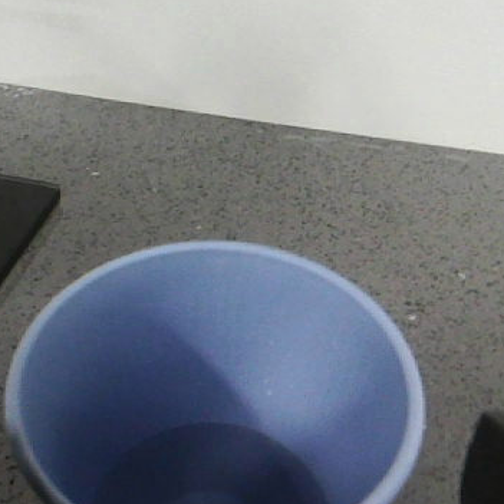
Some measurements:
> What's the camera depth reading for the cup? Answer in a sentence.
I'd estimate 8.1 inches.
